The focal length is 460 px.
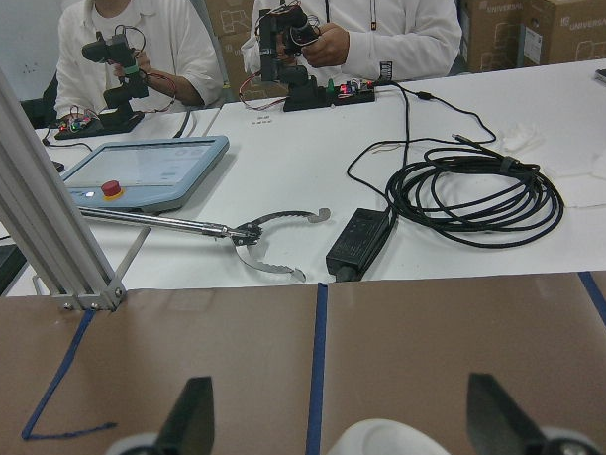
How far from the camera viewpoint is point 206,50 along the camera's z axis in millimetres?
1381

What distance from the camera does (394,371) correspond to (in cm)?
37.2

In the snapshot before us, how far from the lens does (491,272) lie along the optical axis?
0.54 meters

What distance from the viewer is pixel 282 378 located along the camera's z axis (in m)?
0.38

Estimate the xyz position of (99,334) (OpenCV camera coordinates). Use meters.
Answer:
(-0.201, 0.106, 0.455)

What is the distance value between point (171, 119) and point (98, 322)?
0.71 meters

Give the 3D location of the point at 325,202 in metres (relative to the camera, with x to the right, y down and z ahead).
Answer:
(0.034, -0.038, 0.706)

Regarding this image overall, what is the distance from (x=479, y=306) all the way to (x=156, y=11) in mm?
1264

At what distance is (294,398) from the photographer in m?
0.37

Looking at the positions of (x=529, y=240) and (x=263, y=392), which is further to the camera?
(x=529, y=240)

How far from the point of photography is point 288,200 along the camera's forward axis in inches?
28.65

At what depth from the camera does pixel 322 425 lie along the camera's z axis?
34.6 cm

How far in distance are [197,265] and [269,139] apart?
364 millimetres

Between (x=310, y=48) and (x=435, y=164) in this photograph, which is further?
(x=310, y=48)

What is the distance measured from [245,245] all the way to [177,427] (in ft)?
1.71

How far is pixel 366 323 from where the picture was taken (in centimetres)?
41.3

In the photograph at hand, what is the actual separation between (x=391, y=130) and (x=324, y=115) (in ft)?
0.54

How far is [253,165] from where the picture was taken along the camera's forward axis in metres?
0.84

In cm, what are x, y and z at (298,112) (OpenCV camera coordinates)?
(-1.0, -24.7, 98.8)

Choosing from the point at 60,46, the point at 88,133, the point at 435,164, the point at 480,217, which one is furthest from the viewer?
the point at 60,46

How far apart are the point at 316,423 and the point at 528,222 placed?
401mm

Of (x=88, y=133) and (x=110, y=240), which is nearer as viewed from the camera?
(x=110, y=240)

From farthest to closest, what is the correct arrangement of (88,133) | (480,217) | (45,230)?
(88,133) > (480,217) > (45,230)
